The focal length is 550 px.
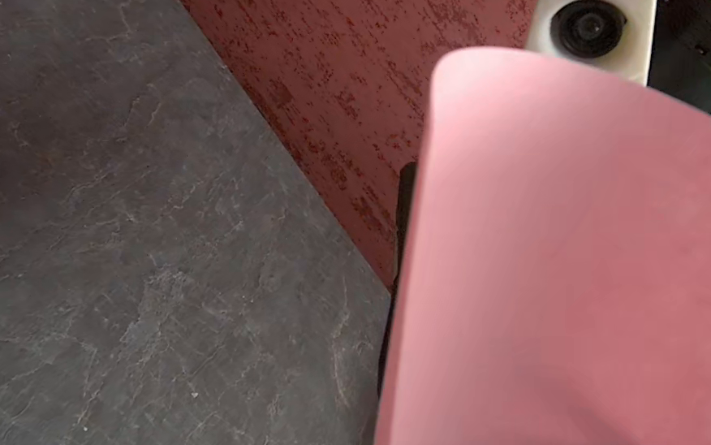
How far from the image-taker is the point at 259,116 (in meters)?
0.792

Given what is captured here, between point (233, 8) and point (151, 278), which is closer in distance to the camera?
point (151, 278)

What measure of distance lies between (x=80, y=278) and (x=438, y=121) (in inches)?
17.02

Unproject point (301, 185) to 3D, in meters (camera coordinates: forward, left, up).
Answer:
(0.787, 0.076, 0.052)

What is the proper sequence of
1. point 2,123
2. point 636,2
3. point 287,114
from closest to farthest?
1. point 636,2
2. point 2,123
3. point 287,114

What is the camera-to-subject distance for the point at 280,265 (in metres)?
0.650

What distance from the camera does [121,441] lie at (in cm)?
40.5

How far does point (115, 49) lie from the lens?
2.038ft

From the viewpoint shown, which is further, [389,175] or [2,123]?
[389,175]

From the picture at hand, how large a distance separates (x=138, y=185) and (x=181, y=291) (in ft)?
0.362

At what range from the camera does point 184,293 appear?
51.9 cm

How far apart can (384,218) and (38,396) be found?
0.530 meters

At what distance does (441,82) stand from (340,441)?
0.547 meters

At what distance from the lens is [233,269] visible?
1.926 feet

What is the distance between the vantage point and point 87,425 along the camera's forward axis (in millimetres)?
392

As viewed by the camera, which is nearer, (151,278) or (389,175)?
(151,278)

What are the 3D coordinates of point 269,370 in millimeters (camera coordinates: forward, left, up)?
(552, 83, -135)

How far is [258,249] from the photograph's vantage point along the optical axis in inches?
25.09

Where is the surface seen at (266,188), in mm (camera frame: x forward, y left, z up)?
(712, 113, 43)

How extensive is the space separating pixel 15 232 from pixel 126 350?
117 millimetres

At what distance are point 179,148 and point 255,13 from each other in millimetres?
269

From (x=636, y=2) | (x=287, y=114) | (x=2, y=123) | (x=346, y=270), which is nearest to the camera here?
(x=636, y=2)

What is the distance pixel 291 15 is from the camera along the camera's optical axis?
2.533 ft
